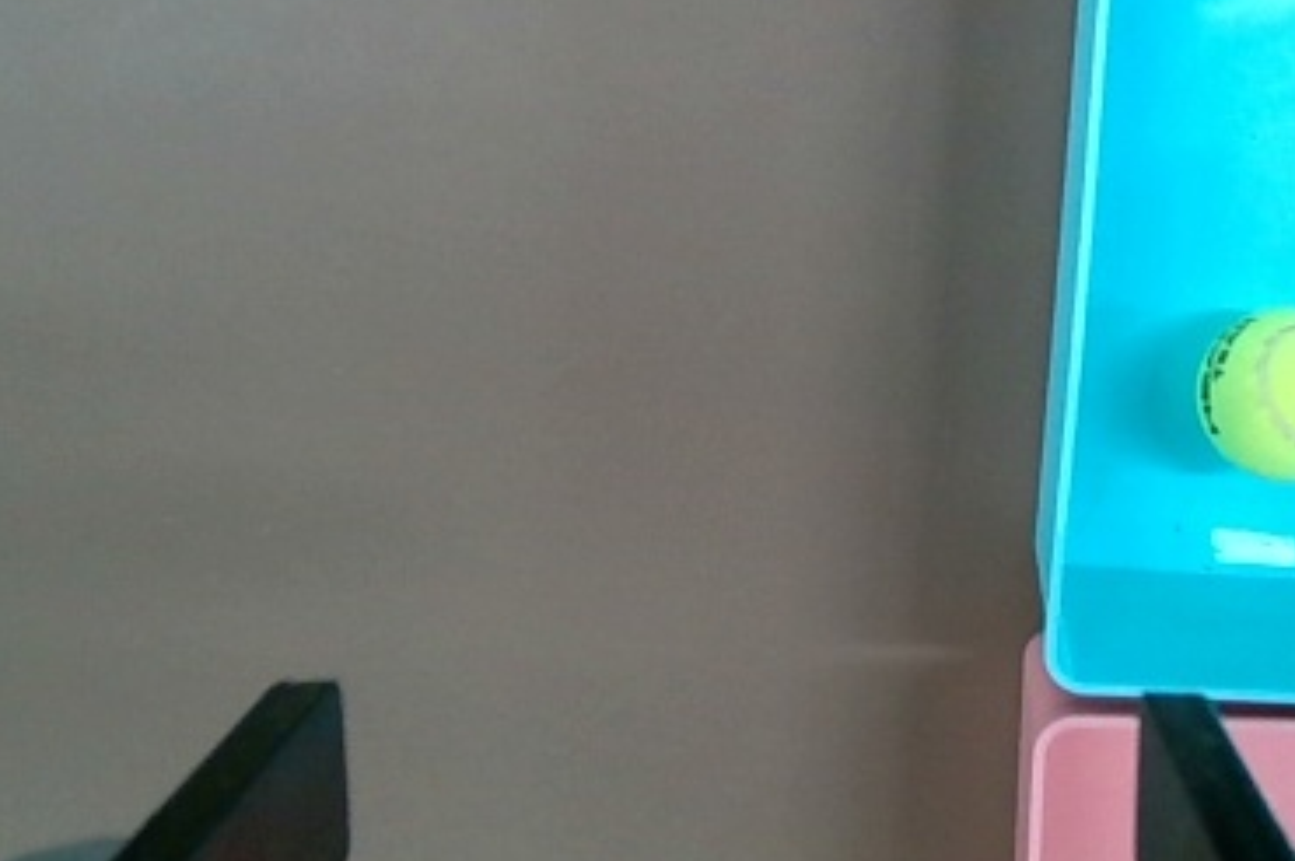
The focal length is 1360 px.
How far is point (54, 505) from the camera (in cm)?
57.1
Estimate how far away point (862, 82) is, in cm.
55.1
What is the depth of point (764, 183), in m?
0.56
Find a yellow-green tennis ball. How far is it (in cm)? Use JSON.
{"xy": [1289, 390], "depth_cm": 49.3}
